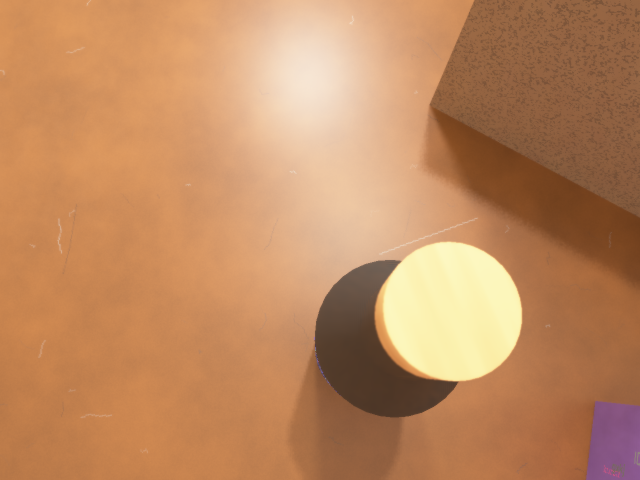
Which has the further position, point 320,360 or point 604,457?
point 604,457

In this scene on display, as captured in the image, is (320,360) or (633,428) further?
(633,428)

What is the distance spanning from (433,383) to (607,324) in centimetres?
22.9

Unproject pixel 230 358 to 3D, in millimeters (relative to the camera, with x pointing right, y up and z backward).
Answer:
(-57, -75, -338)

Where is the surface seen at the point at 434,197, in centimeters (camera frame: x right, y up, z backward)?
(7.8, 2.9, -36.5)

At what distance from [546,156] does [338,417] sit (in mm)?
219

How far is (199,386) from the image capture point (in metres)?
0.334

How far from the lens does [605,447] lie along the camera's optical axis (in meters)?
0.310

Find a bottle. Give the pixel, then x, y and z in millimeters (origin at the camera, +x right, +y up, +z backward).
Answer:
[419, 327], at (21, -19, -115)

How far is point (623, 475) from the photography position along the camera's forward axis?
28.7 cm

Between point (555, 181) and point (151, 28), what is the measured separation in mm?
310

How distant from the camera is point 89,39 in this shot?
391 millimetres

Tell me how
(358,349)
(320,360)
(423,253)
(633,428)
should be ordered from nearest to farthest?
(423,253) → (358,349) → (320,360) → (633,428)

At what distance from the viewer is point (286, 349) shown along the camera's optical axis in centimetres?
34.0

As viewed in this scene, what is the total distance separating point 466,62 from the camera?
1.045 ft

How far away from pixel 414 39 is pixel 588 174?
0.156 metres

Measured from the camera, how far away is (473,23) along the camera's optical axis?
28.7 centimetres

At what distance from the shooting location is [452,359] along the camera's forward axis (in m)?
0.113
